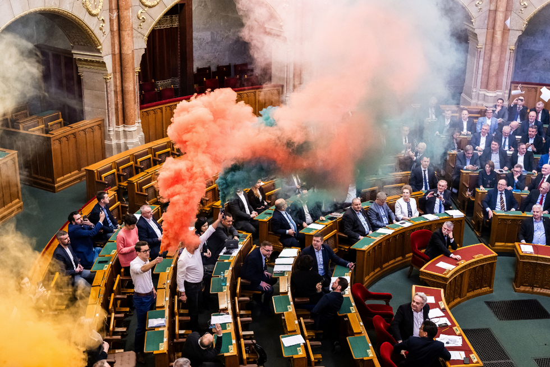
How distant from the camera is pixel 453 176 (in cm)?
1308

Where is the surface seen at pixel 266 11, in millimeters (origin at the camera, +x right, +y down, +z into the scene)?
(-231, -4869, 16516)

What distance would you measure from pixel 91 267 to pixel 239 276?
7.47 feet

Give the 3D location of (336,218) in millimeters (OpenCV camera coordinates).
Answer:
(1098, 632, 10406)

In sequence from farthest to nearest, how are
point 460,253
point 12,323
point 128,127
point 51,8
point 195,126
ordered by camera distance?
point 128,127 → point 51,8 → point 460,253 → point 195,126 → point 12,323

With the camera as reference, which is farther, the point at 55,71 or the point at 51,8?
the point at 55,71

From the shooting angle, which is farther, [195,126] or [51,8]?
[51,8]

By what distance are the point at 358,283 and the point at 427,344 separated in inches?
74.3

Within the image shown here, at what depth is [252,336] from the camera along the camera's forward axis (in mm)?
7625

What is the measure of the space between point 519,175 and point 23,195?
10.4 meters

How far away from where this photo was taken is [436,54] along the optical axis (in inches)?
666

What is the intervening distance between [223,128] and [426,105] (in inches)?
336

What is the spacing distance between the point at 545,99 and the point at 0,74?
15.1 meters

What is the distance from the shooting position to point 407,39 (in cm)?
1142

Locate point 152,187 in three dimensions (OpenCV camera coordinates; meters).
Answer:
(-2.43, 0.09, 11.55)

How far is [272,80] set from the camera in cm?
1809

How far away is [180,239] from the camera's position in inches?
319

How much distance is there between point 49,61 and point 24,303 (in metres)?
9.61

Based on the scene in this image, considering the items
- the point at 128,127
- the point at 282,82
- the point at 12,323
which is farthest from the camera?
the point at 282,82

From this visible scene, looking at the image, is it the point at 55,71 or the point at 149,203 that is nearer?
the point at 149,203

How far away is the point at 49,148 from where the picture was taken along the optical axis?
484 inches

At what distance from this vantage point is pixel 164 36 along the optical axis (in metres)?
17.5

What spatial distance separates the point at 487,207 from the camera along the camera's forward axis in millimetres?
11578
